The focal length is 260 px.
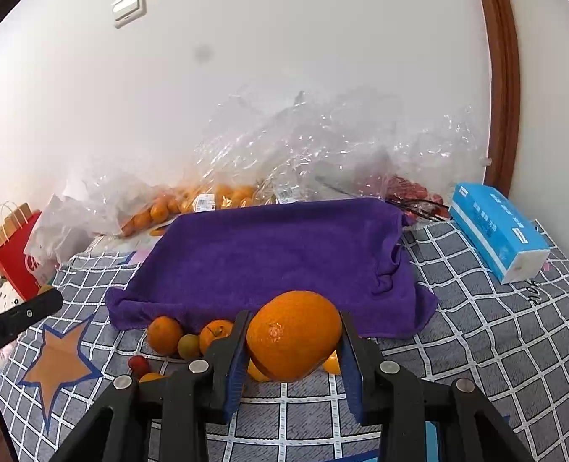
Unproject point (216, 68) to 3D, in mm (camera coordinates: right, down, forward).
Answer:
(-135, -324, 428)

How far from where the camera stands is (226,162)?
460 mm

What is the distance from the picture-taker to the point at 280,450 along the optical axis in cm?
14.2

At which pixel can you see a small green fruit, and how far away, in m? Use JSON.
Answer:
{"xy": [188, 345], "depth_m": 0.218}

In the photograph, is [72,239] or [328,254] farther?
[72,239]

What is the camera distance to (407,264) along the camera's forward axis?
249 millimetres

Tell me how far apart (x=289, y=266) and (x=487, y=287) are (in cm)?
24.6

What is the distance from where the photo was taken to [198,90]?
0.452 metres

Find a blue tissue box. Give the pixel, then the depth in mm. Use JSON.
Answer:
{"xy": [499, 231], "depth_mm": 228}

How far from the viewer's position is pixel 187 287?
0.312 m

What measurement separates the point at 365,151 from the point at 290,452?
362 millimetres

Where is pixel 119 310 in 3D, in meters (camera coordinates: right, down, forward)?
(-0.195, 0.088, 0.248)

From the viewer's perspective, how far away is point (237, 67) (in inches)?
16.83

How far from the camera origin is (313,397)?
180 mm

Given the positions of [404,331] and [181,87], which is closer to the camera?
[404,331]

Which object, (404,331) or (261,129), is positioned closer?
(404,331)

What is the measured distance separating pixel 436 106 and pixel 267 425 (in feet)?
1.950

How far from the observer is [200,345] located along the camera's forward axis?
0.211 metres

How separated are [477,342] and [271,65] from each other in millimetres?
530
